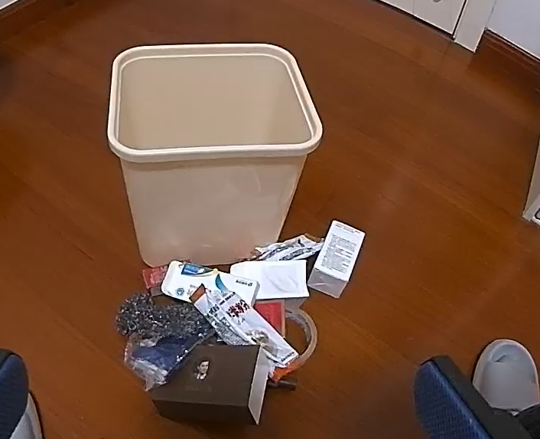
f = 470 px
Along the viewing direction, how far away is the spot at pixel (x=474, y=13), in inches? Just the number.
46.3
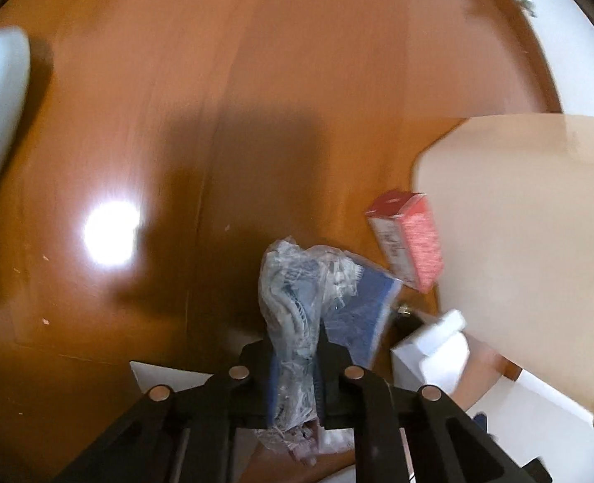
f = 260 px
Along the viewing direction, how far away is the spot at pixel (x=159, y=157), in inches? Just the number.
4.4
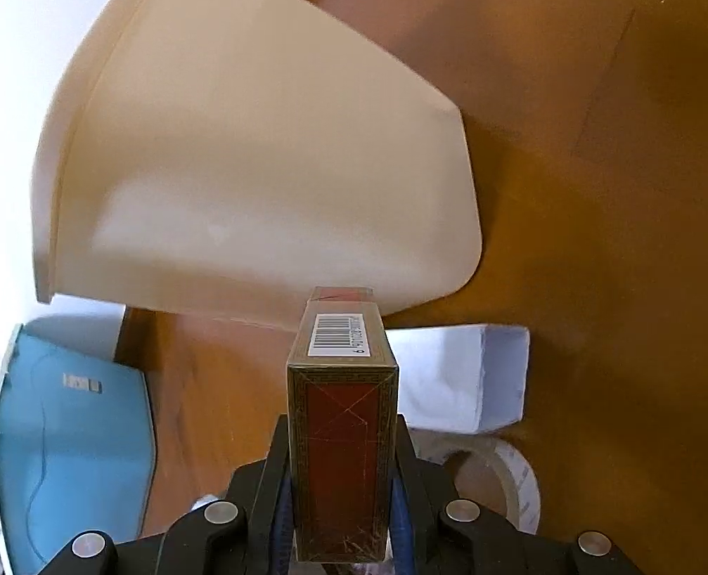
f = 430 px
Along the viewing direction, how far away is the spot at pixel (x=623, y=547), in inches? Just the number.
6.2
